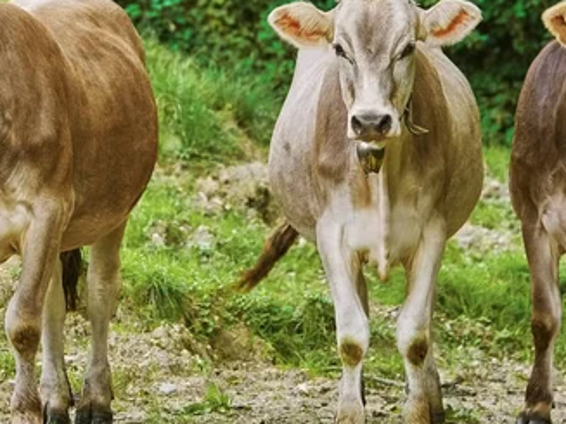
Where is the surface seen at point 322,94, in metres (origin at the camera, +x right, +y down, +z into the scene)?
(0.19, -0.57, 17.34)

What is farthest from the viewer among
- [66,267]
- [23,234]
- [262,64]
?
[262,64]

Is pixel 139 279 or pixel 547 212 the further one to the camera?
pixel 139 279

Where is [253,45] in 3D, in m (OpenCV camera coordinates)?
(-0.28, -1.57, 34.01)

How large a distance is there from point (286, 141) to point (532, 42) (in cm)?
1696

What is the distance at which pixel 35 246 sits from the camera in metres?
16.2

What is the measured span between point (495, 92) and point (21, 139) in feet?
63.8

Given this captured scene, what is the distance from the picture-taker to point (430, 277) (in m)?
16.7

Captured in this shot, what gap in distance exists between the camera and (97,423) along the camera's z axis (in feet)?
59.6

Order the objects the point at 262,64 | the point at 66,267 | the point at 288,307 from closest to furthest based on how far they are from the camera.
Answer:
1. the point at 66,267
2. the point at 288,307
3. the point at 262,64

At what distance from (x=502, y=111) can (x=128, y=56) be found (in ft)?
52.4

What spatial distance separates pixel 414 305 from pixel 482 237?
11.3 metres

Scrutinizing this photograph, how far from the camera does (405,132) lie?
54.4ft

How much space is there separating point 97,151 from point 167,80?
1055 centimetres

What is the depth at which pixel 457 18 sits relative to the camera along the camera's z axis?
16728mm

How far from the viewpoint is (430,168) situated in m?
16.9

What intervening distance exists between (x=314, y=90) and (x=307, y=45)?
4.00ft

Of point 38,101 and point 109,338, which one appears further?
point 109,338

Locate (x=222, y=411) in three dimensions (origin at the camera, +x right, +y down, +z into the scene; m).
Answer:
(-0.33, 1.07, 19.33)

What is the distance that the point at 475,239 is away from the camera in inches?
1099

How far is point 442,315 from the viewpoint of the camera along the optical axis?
24.8 meters

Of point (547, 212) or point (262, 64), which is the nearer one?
point (547, 212)

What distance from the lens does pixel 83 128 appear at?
17.5 metres
